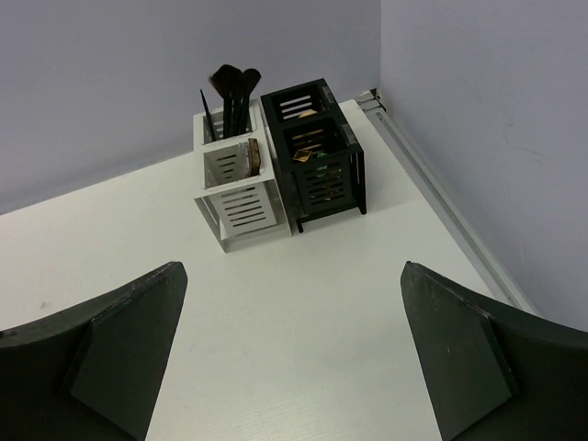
The estimated depth of the spot at pixel (x=487, y=400) from the camera is 8 cm.
Ranking the spot at pixel (x=50, y=339) and the spot at pixel (x=126, y=398) by depth, the farther comes out as the spot at pixel (x=126, y=398).
The distance from the camera to the spot at pixel (x=121, y=282) is 56 cm.
Straight-line distance, the spot at pixel (x=506, y=270) to the spot at pixel (x=126, y=398): 51 cm.
The distance between the lens and the spot at pixel (x=564, y=176) is 37 cm.
The actual distance between the spot at pixel (x=487, y=400) and the spot at pixel (x=121, y=282) is close to 57 cm.
By my estimate, the spot at pixel (x=328, y=97) is 53 cm from the camera.
A string stretched from the spot at pixel (x=564, y=176) to the spot at pixel (x=50, y=339) would measure 45 cm.
